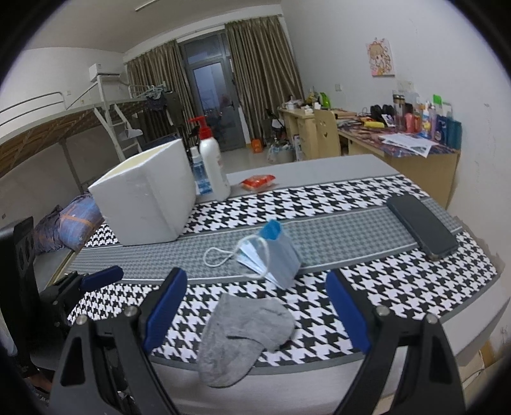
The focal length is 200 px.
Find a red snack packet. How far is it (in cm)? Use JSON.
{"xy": [258, 183], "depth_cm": 43.8}
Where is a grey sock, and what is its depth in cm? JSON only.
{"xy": [242, 335], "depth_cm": 17.5}
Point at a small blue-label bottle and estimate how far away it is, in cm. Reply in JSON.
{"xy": [197, 172], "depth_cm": 47.0}
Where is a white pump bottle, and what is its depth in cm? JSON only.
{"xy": [212, 163], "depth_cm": 39.8}
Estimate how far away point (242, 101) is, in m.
3.227
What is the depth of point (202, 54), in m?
2.763
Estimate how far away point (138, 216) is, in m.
0.320
